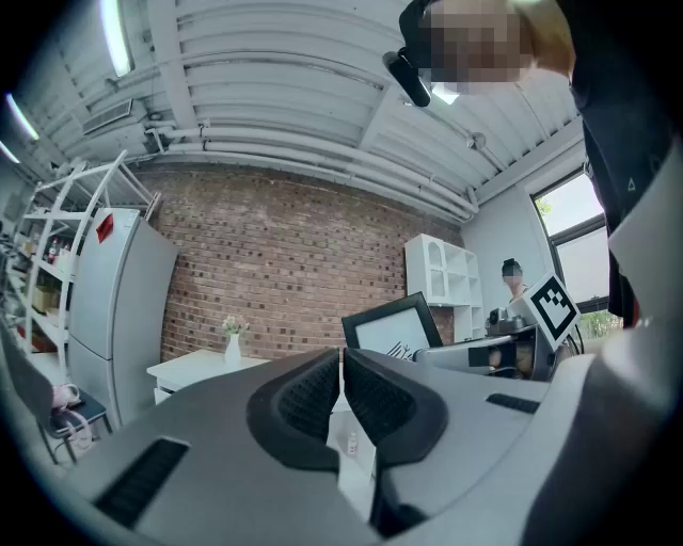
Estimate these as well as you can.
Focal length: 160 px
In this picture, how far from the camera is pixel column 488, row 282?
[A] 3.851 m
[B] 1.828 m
B
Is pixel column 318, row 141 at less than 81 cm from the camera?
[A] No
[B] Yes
A
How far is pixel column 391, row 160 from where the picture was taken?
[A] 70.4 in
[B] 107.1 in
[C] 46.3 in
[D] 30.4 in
A
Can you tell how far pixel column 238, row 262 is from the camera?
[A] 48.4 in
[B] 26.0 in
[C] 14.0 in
A
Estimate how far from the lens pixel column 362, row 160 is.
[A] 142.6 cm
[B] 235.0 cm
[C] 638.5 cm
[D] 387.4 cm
A
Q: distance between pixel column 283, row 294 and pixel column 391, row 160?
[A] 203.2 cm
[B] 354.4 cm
A
